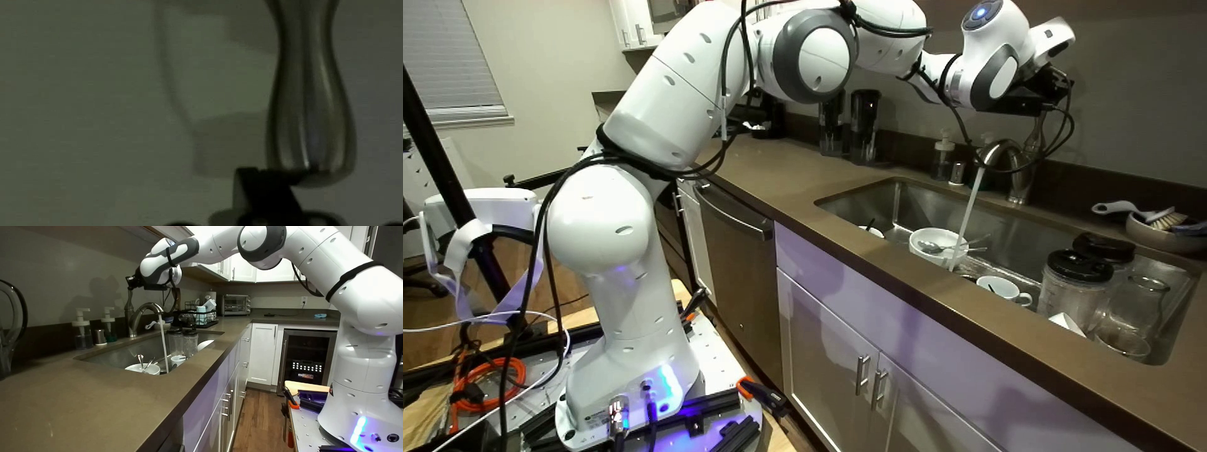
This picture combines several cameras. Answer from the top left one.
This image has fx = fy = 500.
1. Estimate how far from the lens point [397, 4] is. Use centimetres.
29.0 centimetres
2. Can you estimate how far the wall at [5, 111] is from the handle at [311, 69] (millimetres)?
214 millimetres
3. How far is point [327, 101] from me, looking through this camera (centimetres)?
15.6 centimetres
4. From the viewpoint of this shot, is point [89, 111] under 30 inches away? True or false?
true
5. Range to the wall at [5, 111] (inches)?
12.1 inches
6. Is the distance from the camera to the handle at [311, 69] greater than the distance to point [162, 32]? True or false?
false
